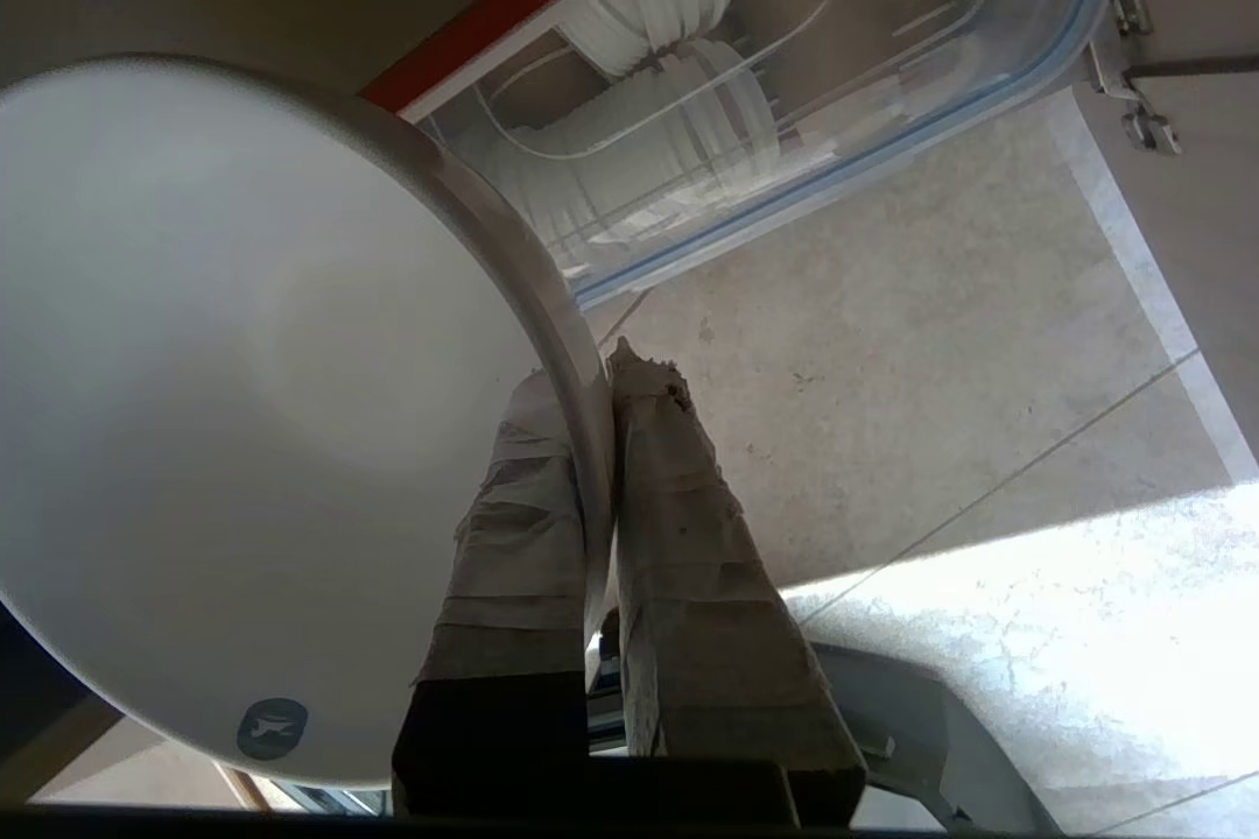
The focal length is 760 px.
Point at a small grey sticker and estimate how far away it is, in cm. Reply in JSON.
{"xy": [272, 726], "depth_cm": 14.2}
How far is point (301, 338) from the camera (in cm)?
14.9
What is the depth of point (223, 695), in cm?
14.4
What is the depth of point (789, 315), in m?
0.66
